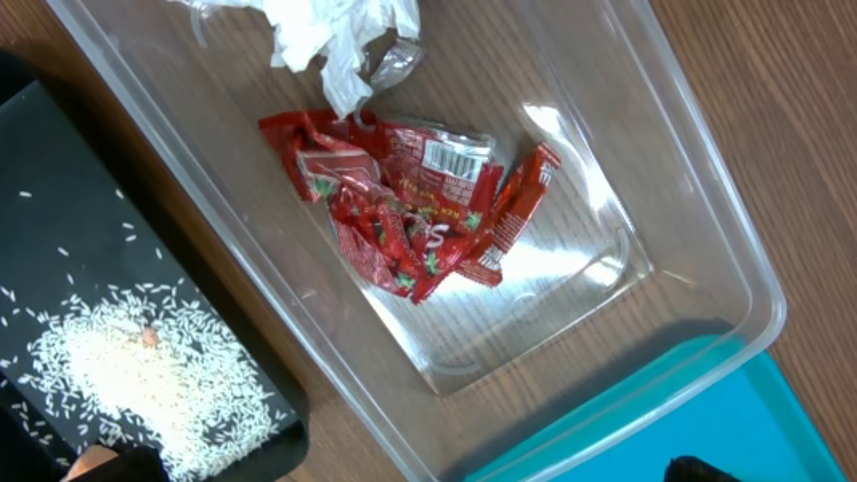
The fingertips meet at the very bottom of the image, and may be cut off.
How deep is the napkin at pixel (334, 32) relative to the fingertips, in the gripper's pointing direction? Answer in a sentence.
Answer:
Measured along the approach axis, the fingertips are short of the napkin at pixel (334, 32) by 19.1 cm.
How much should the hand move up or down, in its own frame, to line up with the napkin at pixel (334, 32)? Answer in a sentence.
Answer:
The vertical component of the napkin at pixel (334, 32)'s offset from the gripper axis, in the wrist image, is 7.3 cm up.
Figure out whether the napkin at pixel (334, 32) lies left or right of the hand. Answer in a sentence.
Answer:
The lateral correction needed for the napkin at pixel (334, 32) is to the left.
